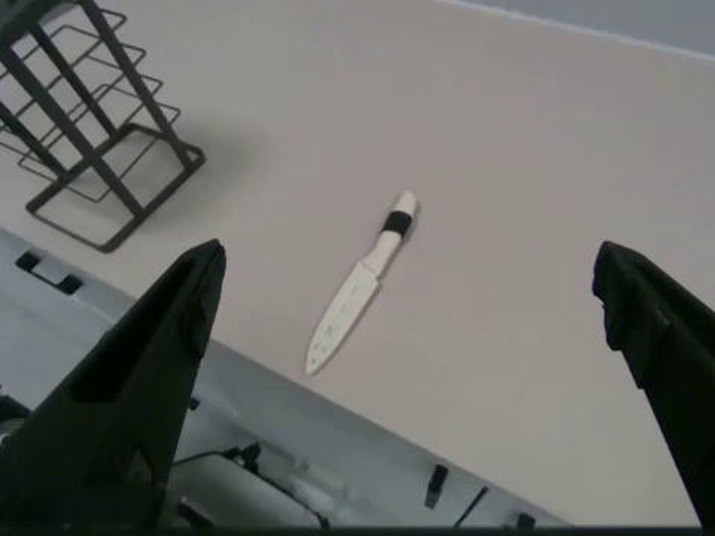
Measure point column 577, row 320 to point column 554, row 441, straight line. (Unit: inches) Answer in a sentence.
It's about 3.7 inches.
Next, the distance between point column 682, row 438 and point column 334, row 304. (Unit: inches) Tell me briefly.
About 12.9 inches, straight-line.
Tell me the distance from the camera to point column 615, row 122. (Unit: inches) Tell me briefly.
Approximately 18.0 inches.
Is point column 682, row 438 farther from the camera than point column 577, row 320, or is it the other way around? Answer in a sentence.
Point column 577, row 320 is the more distant one.
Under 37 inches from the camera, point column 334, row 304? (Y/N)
Y
